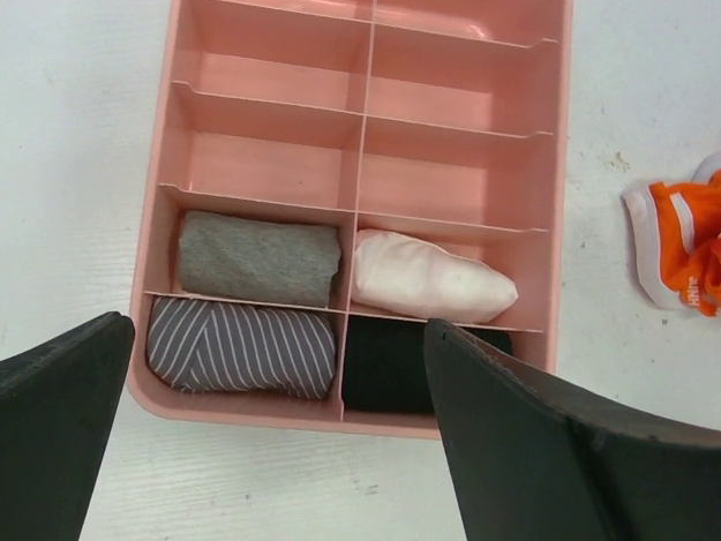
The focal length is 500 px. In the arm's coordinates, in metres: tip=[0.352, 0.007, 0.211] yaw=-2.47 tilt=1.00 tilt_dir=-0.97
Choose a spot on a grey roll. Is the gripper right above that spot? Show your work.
Grey roll: at (258, 258)
Going straight down, the gripper lands at: (260, 326)
Offset right in the picture ≈ -0.001 m
Offset up in the picture ≈ 0.040 m
Picture right, in the arm's axes = (cos(yaw), sin(yaw)) = (cos(-2.47), sin(-2.47)) = (-0.783, -0.622)
Picture up, in the arm's axes = (-sin(yaw), cos(yaw)) = (0.622, -0.783)
Move = offset right × picture right + offset up × picture up = -0.001 × (-0.783, -0.622) + 0.040 × (0.622, -0.783) = (0.026, -0.031) m
Goal = tip + move = (0.352, 0.007) + (0.026, -0.031) = (0.378, -0.024) m
Length of the move = √(0.026² + (-0.031)²) = 0.040 m
Lined up (within 0.02 m)? 0.040 ≥ 0.02, so no
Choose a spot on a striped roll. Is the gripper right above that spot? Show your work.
Striped roll: at (239, 347)
Going straight down, the gripper lands at: (260, 326)
Offset right in the picture ≈ -0.012 m
Offset up in the picture ≈ -0.012 m
Picture right, in the arm's axes = (cos(yaw), sin(yaw)) = (cos(-2.47), sin(-2.47)) = (-0.783, -0.622)
Picture up, in the arm's axes = (-sin(yaw), cos(yaw)) = (0.622, -0.783)
Move = offset right × picture right + offset up × picture up = -0.012 × (-0.783, -0.622) + (-0.012) × (0.622, -0.783) = (0.002, 0.017) m
Goal = tip + move = (0.352, 0.007) + (0.002, 0.017) = (0.354, 0.024) m
Length of the move = √(0.002² + 0.017²) = 0.017 m
Lined up (within 0.02 m)? 0.017 < 0.02, so yes
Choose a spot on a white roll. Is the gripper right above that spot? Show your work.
White roll: at (429, 282)
Going straight down, the gripper lands at: (260, 326)
Offset right in the picture ≈ 0.106 m
Offset up in the picture ≈ 0.028 m
Picture right, in the arm's axes = (cos(yaw), sin(yaw)) = (cos(-2.47), sin(-2.47)) = (-0.783, -0.622)
Picture up, in the arm's axes = (-sin(yaw), cos(yaw)) = (0.622, -0.783)
Move = offset right × picture right + offset up × picture up = 0.106 × (-0.783, -0.622) + 0.028 × (0.622, -0.783) = (-0.066, -0.088) m
Goal = tip + move = (0.352, 0.007) + (-0.066, -0.088) = (0.286, -0.081) m
Length of the move = √((-0.066)² + (-0.088)²) = 0.110 m
Lined up (within 0.02 m)? 0.110 ≥ 0.02, so no
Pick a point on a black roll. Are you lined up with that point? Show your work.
Black roll: at (389, 362)
Going straight down, the gripper lands at: (260, 326)
Offset right in the picture ≈ 0.074 m
Offset up in the picture ≈ -0.021 m
Picture right, in the arm's axes = (cos(yaw), sin(yaw)) = (cos(-2.47), sin(-2.47)) = (-0.783, -0.622)
Picture up, in the arm's axes = (-sin(yaw), cos(yaw)) = (0.622, -0.783)
Move = offset right × picture right + offset up × picture up = 0.074 × (-0.783, -0.622) + (-0.021) × (0.622, -0.783) = (-0.071, -0.030) m
Goal = tip + move = (0.352, 0.007) + (-0.071, -0.030) = (0.281, -0.023) m
Length of the move = √((-0.071)² + (-0.030)²) = 0.077 m
Lined up (within 0.02 m)? 0.077 ≥ 0.02, so no
